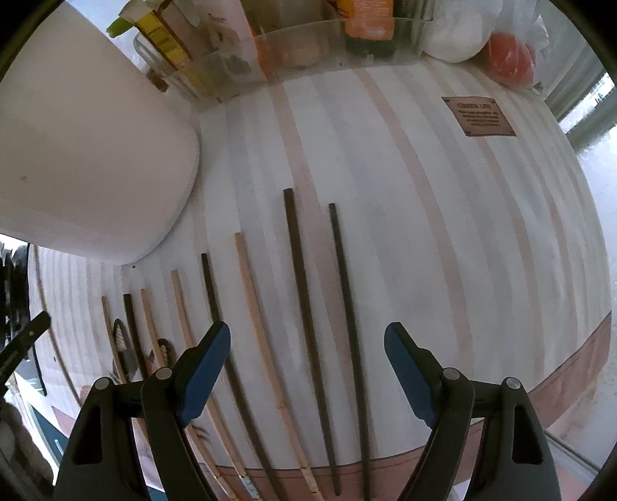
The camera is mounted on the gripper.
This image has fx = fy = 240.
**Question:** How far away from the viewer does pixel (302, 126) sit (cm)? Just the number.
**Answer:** 17.6

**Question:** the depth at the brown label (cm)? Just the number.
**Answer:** 15.9

